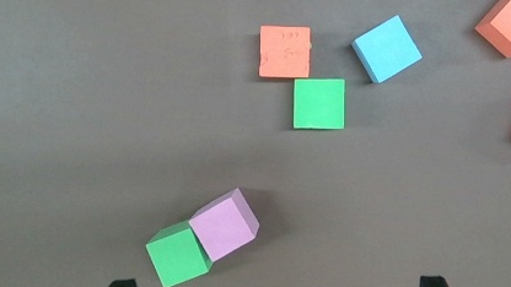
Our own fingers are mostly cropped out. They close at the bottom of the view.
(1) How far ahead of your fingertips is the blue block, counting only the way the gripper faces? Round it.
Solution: About 41 centimeters
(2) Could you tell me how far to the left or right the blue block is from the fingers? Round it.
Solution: 10 centimeters right
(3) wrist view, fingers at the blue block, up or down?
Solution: Up
